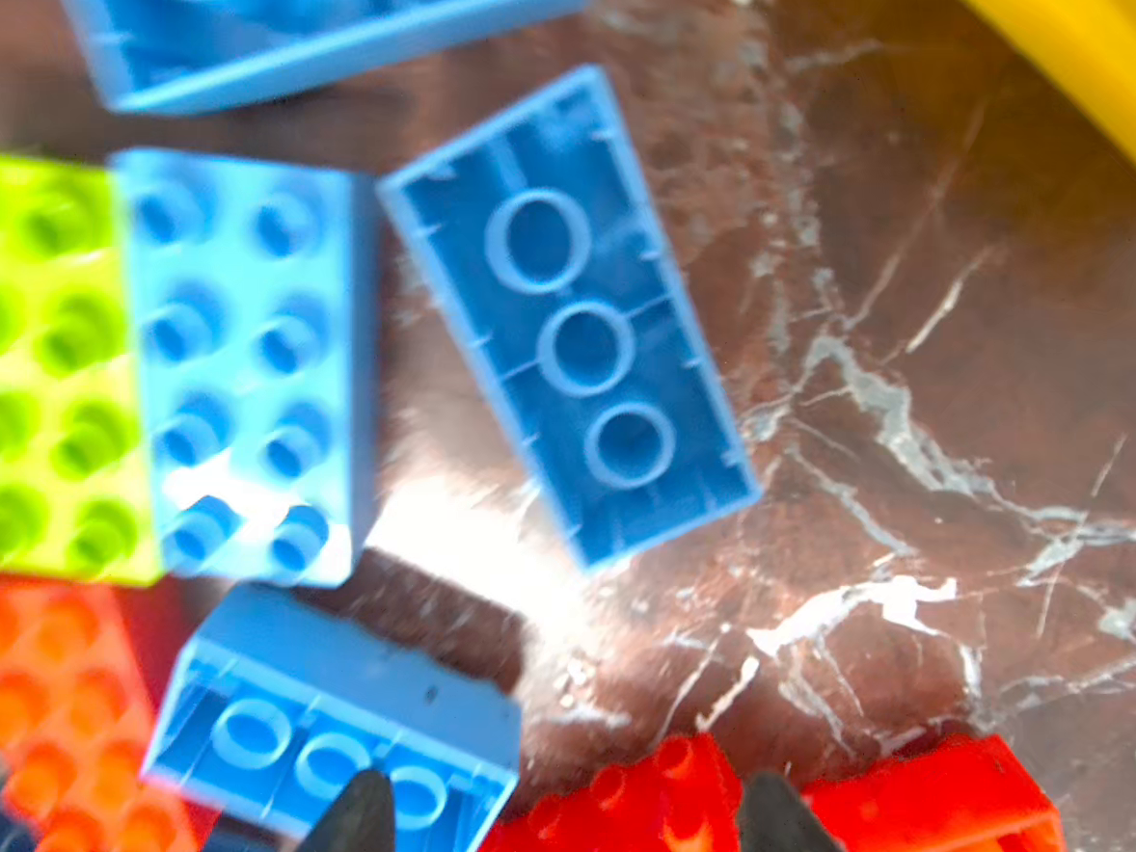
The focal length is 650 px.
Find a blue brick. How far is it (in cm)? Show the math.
Position in the image: (521, 213)
Edges: (482, 384), (679, 277)
Span in pixels = √((679 − 482)² + (384 − 277)²) = 224 px
Physical span ≈ 3.2 cm
Distance from the camera = focal length × physical span / span in pixels = 650 × 3.2 / 224 = 9.3 cm
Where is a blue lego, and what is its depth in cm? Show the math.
Position in the image: (251, 241)
Edges: (243, 161), (243, 577)
Span in pixels = 577 − 161 = 416 px
Physical span ≈ 6.3 cm
Distance from the camera = focal length × physical span / span in pixels = 650 × 6.3 / 416 = 9.8 cm
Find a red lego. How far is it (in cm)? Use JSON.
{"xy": [65, 654], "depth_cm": 11.8}
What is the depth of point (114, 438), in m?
0.104
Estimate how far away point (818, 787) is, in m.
0.150
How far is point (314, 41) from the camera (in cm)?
8.1
